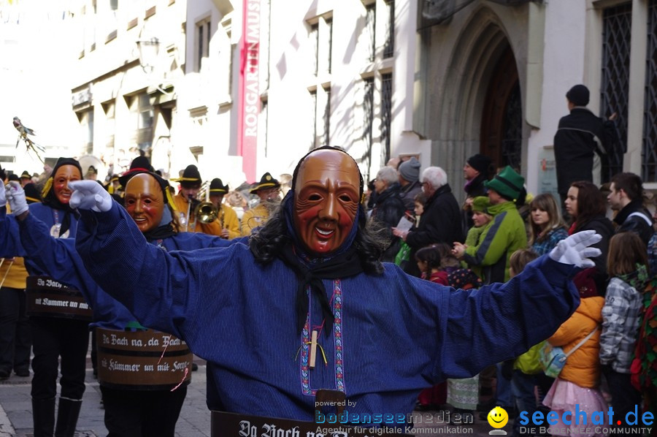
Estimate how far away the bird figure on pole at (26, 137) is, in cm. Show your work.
Opposite edges: (14, 116), (42, 163)
Real size: about 31.5 cm
Size in pixels = sqrt((42 - 14)^2 + (163 - 116)^2) = 55 px
Focal length: about 1020 px
Depth = focal length * real size / size in pixels = 1020 * 31.5 / 55 = 584.2 cm
